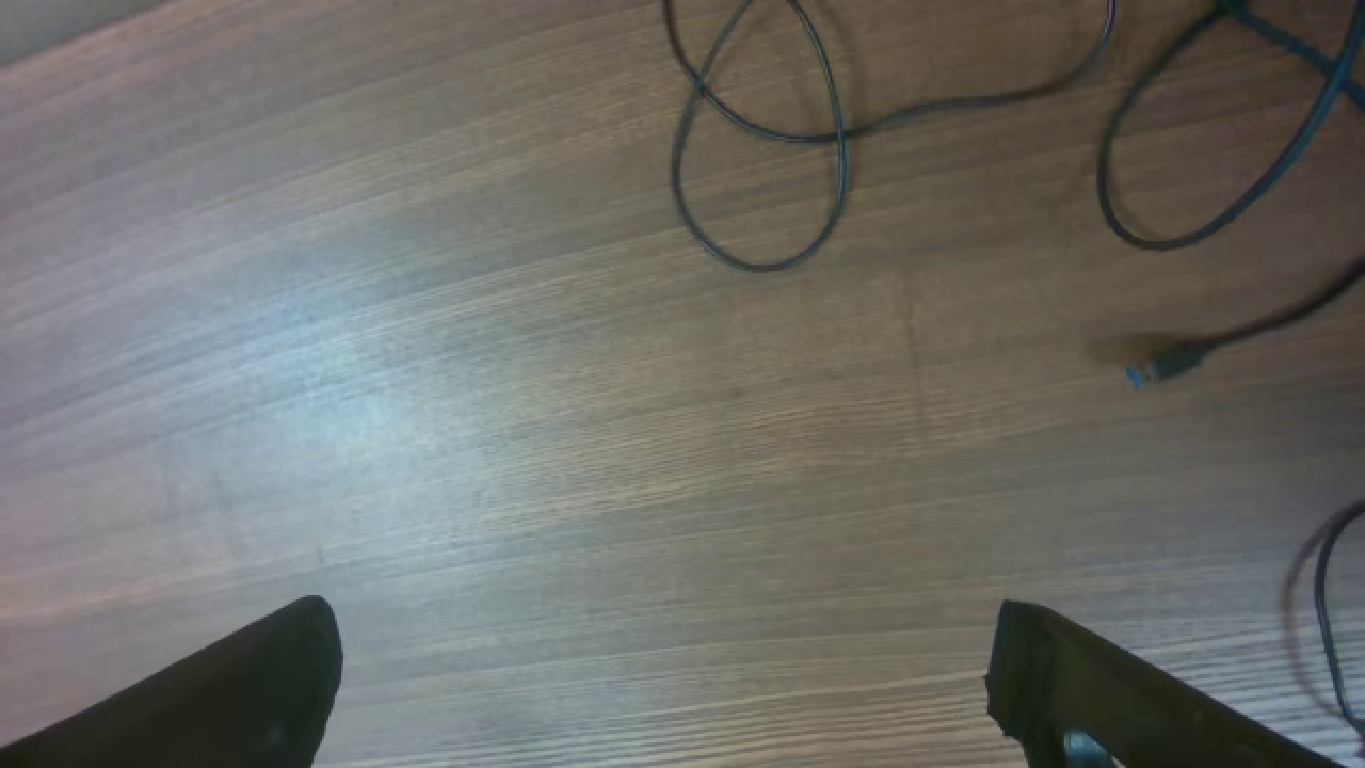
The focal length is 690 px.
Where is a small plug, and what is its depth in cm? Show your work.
Position in the image: (1178, 359)
Endpoints: (1130, 381), (1210, 341)
Span in the image = sqrt((1210 - 1130)^2 + (381 - 341)^2) = 89 px
Physical span ≈ 4.5 cm
Depth = focal length * physical span / span in the image = 690 * 4.5 / 89 = 34.9 cm
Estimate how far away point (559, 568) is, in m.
0.411
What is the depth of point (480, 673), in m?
0.420
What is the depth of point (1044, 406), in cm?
36.2
